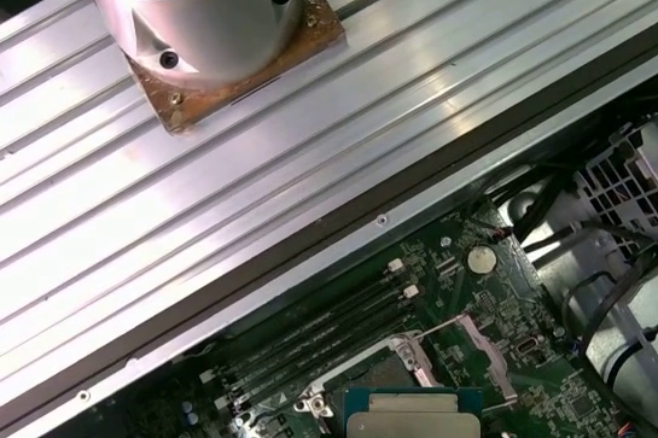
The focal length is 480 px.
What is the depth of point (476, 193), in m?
0.339
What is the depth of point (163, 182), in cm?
36.8
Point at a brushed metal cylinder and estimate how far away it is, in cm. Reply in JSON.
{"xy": [202, 28], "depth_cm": 30.7}
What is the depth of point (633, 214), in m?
0.305
